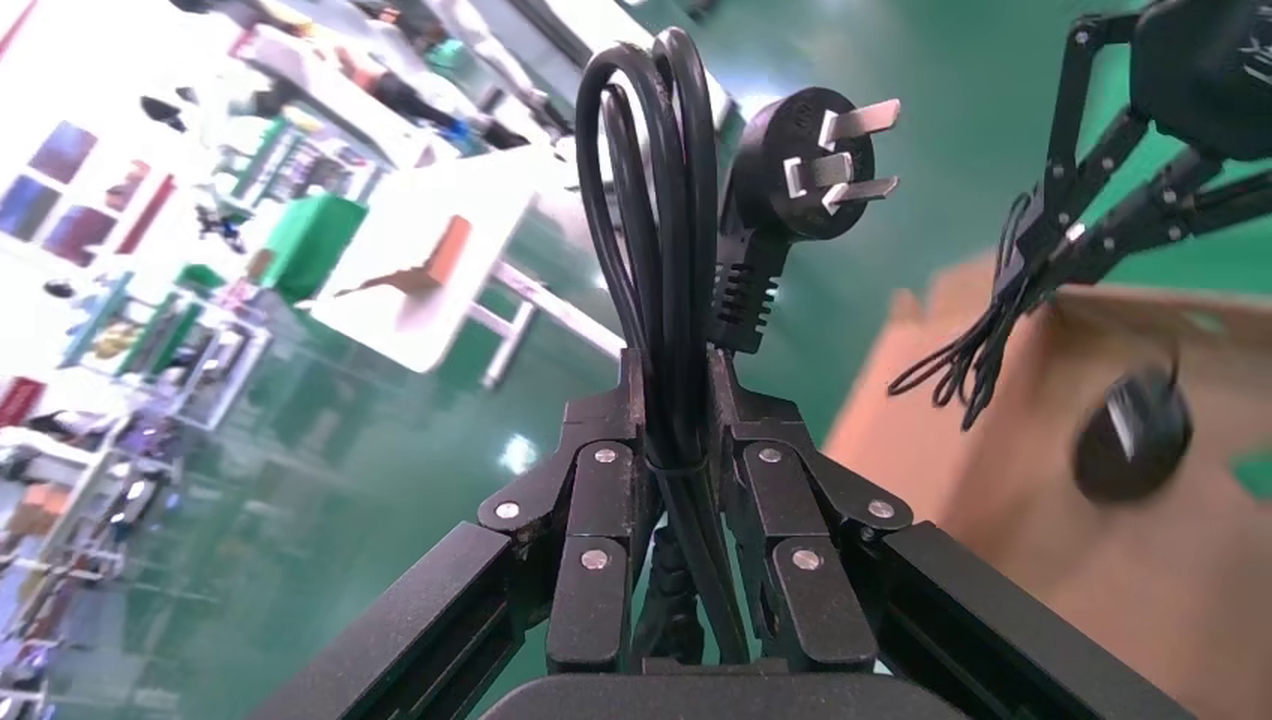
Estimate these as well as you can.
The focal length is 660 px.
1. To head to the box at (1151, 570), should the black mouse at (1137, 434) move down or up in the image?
down
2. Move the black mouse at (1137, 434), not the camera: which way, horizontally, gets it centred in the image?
left
